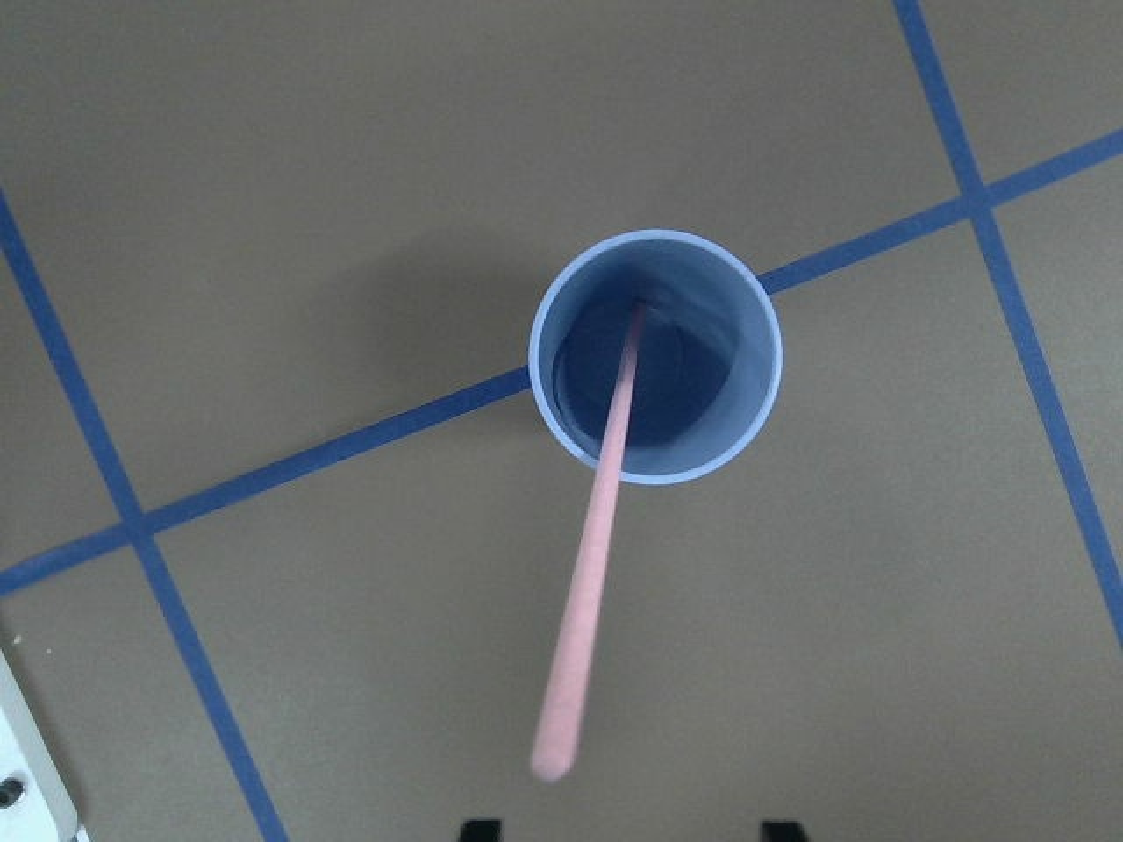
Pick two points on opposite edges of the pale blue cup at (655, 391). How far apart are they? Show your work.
Physical span ≈ 7.7 cm
Opposite edges: (655, 230), (655, 483)
Span in the image = 483 - 230 = 253 px
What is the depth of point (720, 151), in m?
0.351
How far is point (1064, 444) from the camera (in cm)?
36.2
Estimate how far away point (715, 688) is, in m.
0.367
